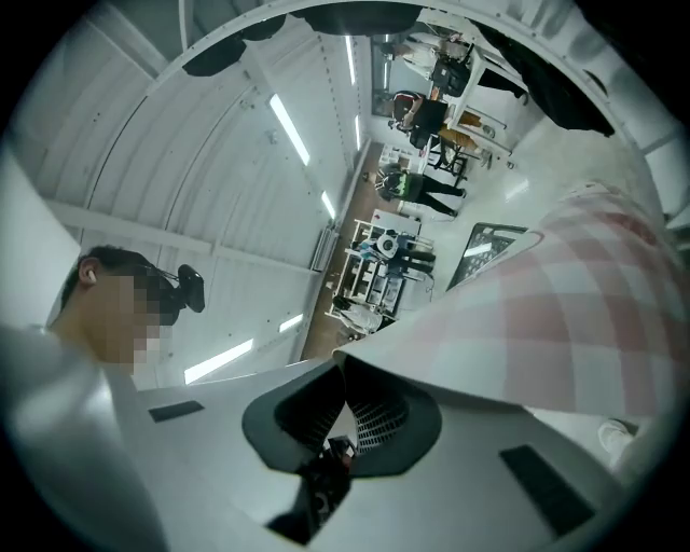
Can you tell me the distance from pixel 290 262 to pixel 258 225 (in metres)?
0.860

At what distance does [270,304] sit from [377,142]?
14.315 ft

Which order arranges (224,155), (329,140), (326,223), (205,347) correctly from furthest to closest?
(326,223) > (329,140) > (205,347) > (224,155)

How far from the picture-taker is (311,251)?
2.970m

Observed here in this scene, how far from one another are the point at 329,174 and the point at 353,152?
930 millimetres

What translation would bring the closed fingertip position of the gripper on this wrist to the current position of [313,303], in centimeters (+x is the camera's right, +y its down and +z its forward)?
(-70.9, 56.7, 339.3)

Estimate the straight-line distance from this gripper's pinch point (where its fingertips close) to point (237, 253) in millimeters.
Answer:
1881

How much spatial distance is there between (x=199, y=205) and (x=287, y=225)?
121.8 centimetres

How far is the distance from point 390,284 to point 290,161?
3.235 m

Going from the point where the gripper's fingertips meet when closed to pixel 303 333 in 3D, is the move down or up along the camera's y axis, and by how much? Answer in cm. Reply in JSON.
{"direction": "down", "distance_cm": 128.5}

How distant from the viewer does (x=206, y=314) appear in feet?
5.073

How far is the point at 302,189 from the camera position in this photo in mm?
2247

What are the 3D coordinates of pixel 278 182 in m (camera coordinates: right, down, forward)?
(-0.875, -1.209, 1.865)

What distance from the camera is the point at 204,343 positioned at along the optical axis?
1.568 m

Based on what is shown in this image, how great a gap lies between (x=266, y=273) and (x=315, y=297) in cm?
147.4

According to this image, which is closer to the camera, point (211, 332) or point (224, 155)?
point (224, 155)

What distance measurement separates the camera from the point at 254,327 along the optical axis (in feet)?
7.472

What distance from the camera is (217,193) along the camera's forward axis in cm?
129.3

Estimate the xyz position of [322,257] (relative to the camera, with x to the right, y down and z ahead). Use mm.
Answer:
(-465, -370, 3262)

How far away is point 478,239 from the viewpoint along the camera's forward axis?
680 mm

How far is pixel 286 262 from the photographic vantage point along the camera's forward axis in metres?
2.504

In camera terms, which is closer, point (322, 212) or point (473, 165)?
point (473, 165)

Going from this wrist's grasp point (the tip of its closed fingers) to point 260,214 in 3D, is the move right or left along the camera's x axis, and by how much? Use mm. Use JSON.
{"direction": "left", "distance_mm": 1063}

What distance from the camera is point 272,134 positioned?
1.476 metres

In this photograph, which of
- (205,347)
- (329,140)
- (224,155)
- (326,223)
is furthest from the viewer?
(326,223)

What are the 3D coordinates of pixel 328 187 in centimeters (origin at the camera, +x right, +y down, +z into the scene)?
(-31.5, -159.0, 270.4)

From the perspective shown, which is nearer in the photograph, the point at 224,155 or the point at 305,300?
the point at 224,155
